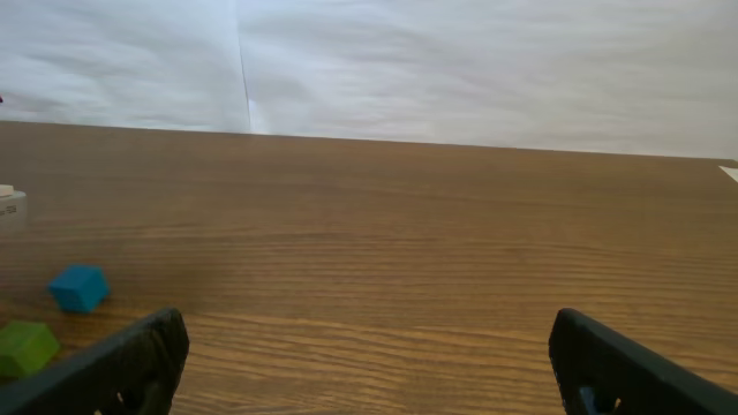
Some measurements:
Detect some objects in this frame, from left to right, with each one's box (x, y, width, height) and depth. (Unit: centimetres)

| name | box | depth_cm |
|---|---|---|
| green cube | [0, 320, 60, 58] | 25.2 |
| blue cube | [48, 265, 62, 49] | 30.3 |

